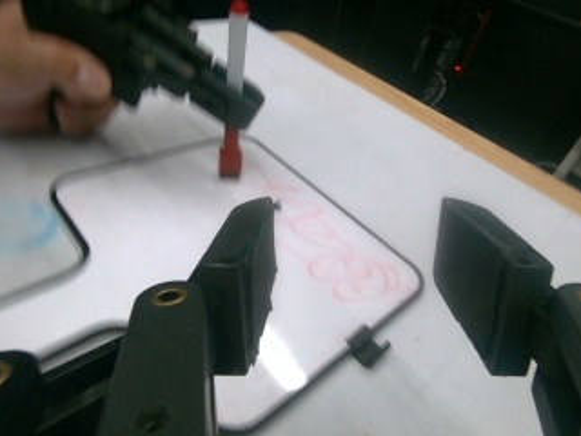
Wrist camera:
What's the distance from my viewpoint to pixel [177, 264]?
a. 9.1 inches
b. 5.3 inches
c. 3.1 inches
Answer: a. 9.1 inches
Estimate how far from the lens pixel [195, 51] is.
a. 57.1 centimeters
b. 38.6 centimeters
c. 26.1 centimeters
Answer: c. 26.1 centimeters
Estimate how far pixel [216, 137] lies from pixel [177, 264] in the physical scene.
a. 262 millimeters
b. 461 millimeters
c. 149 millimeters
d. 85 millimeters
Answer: c. 149 millimeters
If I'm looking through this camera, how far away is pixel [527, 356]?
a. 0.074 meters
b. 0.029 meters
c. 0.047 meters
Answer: a. 0.074 meters
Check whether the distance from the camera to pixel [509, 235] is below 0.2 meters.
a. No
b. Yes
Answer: b. Yes
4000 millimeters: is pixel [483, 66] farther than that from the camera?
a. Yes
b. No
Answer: b. No
